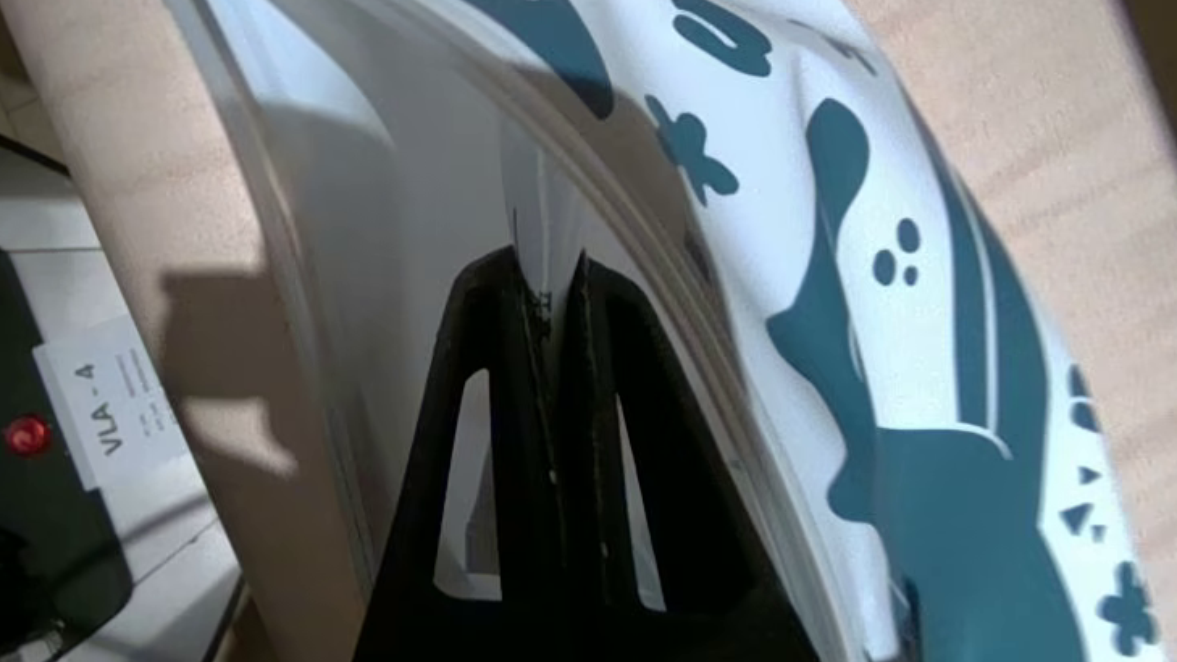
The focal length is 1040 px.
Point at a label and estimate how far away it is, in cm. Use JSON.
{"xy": [108, 401], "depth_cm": 69.3}
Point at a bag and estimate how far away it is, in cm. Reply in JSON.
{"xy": [540, 57], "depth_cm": 11.4}
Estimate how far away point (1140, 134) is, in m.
0.214
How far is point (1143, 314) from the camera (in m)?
0.214
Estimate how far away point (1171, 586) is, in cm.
21.5
